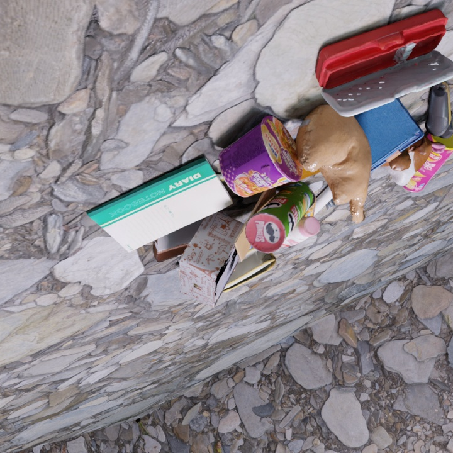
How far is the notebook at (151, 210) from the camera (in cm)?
97.2
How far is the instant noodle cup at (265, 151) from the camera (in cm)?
90.2
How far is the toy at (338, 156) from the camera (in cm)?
96.7
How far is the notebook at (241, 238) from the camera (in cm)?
111.3
